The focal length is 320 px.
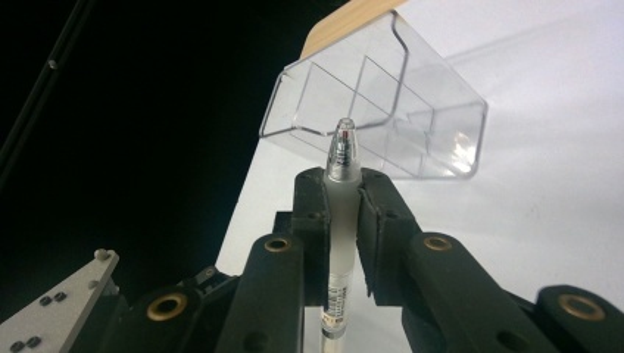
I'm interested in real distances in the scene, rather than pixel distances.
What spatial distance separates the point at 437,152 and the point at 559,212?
0.246ft

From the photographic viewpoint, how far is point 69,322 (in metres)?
0.145

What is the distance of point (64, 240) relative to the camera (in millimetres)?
861

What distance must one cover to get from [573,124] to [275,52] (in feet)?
4.041

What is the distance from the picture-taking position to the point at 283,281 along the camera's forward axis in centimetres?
6.1

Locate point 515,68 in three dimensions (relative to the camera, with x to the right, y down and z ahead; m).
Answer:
(0.137, -0.072, 0.212)

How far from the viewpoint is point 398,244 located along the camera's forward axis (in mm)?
77

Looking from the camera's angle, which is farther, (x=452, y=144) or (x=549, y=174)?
(x=452, y=144)

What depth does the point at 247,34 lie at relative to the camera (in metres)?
1.212

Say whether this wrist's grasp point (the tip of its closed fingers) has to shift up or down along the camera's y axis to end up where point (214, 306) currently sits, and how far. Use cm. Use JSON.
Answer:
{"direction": "down", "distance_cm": 1.9}

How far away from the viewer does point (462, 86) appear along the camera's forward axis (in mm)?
210

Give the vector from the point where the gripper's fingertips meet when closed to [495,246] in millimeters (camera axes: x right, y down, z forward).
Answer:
(98, 34, 72)

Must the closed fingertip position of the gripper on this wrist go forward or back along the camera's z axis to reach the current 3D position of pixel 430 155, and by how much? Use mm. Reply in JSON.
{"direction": "forward", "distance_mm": 96}

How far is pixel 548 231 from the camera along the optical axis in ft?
0.546

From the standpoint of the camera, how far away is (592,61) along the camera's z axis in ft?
0.583

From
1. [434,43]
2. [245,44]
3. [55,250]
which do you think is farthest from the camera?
[245,44]

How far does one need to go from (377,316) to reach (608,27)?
22.6cm

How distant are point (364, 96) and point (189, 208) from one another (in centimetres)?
93.6

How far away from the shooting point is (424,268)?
6.4cm

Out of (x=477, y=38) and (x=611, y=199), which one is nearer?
(x=611, y=199)

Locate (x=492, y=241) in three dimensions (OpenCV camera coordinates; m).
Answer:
(0.106, 0.039, 0.187)

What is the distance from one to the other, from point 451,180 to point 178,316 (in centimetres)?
20.8

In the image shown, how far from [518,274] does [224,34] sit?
1.212 m

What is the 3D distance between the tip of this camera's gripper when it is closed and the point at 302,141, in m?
0.125

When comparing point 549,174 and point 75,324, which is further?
point 549,174

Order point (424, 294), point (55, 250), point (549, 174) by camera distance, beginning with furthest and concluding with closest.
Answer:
point (55, 250) → point (549, 174) → point (424, 294)

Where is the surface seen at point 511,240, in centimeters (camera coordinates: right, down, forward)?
(11.3, 3.6, 17.9)
